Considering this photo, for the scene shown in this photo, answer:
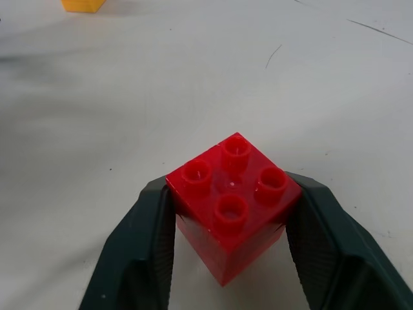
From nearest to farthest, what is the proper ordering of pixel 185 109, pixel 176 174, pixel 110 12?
1. pixel 176 174
2. pixel 185 109
3. pixel 110 12

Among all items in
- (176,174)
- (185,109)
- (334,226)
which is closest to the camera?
(334,226)

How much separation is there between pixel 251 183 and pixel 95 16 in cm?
24.8

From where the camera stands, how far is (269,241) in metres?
0.091

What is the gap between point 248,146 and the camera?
0.085 m

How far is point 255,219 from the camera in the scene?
2.88 inches

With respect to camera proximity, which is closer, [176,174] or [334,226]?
[334,226]

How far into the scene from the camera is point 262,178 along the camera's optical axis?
0.263ft

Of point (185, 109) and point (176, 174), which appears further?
point (185, 109)

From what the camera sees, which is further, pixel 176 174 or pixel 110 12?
pixel 110 12

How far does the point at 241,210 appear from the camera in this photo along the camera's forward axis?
72 mm

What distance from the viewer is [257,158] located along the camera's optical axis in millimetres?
87

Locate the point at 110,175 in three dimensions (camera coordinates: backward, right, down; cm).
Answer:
(-13.3, -4.8, 1.1)

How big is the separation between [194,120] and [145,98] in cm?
4.0

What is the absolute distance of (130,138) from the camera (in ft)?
0.485

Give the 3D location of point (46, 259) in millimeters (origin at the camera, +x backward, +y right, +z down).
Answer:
(-110, -68, 46)

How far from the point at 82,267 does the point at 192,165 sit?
0.069m

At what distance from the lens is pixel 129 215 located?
0.070 m

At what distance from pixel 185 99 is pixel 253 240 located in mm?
113

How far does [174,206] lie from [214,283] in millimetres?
28

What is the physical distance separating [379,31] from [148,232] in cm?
24.1

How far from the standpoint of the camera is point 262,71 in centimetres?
18.0

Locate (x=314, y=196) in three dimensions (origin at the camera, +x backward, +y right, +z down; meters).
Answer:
(-0.074, 0.033, 0.012)
